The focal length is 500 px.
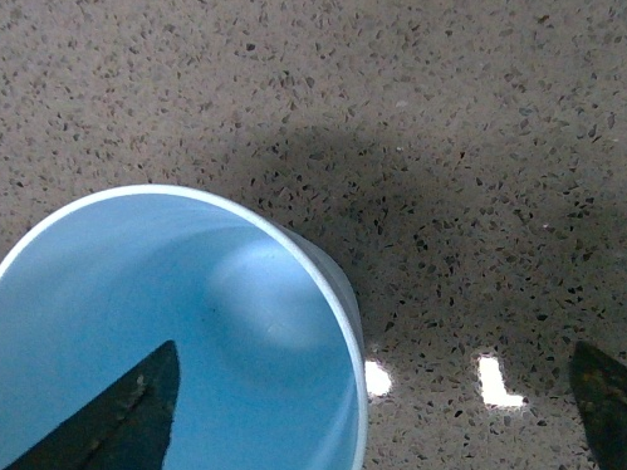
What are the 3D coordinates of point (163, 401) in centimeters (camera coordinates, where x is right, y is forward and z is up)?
(-2.7, 9.0, -3.0)

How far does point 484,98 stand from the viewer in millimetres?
156

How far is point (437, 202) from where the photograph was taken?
15.9 cm

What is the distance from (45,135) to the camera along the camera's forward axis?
186 millimetres

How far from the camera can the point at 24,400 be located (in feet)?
0.33

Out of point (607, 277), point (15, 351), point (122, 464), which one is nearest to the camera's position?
point (122, 464)

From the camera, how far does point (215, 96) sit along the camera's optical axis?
0.567 feet

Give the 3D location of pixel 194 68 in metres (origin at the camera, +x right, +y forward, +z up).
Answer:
(-0.041, 0.174, 0.058)

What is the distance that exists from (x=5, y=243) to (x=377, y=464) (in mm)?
158

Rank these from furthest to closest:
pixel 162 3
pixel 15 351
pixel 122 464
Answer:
1. pixel 162 3
2. pixel 15 351
3. pixel 122 464

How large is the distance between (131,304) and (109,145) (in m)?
0.07

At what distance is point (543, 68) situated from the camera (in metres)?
0.15

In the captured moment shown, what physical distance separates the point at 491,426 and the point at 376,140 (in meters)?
0.10

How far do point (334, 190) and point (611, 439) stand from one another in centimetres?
10.4

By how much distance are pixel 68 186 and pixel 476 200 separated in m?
0.14

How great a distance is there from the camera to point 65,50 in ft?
0.60

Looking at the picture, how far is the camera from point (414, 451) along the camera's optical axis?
16.2 centimetres

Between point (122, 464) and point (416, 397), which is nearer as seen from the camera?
point (122, 464)

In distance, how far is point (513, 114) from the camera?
0.15 m

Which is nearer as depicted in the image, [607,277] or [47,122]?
[607,277]

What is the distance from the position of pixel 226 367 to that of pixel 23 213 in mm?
97

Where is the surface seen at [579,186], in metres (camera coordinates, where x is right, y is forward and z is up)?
(0.081, 0.151, 0.015)
